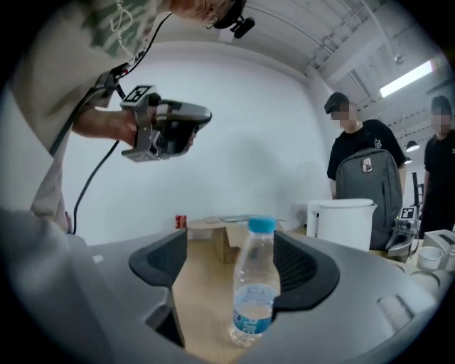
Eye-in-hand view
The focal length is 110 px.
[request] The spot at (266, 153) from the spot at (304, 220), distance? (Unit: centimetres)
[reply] 58.0 centimetres.
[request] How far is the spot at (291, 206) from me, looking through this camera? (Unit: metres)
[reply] 0.675 metres.
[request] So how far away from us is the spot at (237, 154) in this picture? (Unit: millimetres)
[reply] 638 millimetres.
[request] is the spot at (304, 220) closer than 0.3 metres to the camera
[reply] No.
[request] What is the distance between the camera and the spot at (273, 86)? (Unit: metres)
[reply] 0.806 metres.
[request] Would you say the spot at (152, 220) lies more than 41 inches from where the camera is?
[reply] No.
